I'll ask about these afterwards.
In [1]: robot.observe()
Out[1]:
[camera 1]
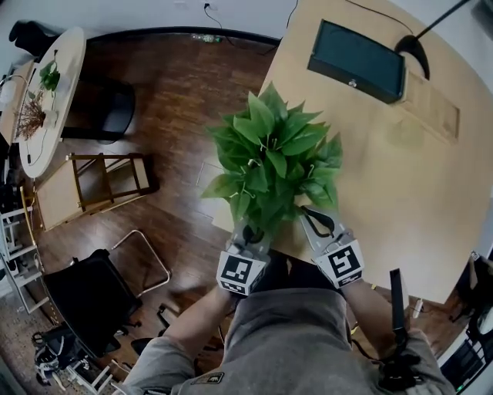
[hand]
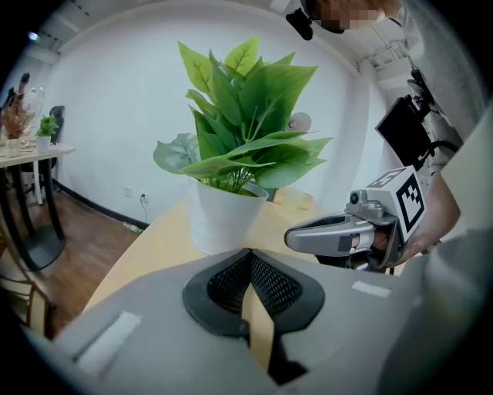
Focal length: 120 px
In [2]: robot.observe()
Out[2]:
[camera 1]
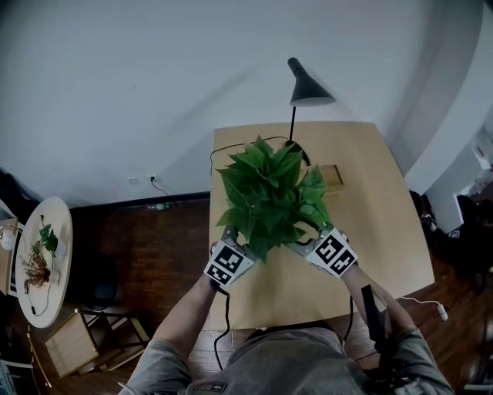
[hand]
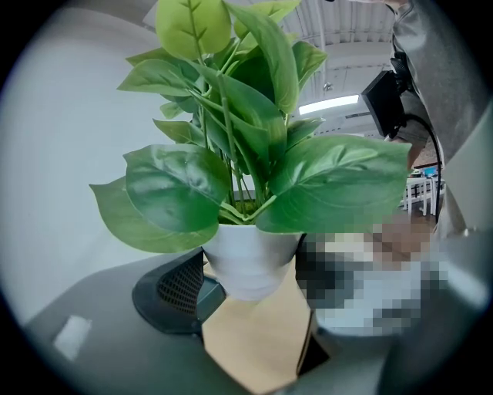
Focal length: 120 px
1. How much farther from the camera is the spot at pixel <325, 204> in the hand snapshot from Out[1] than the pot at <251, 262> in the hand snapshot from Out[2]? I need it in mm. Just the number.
1103
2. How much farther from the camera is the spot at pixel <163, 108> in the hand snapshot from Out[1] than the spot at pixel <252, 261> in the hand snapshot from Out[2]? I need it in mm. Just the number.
583
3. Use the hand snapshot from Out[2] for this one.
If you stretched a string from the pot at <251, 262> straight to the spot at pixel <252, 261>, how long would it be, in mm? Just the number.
2
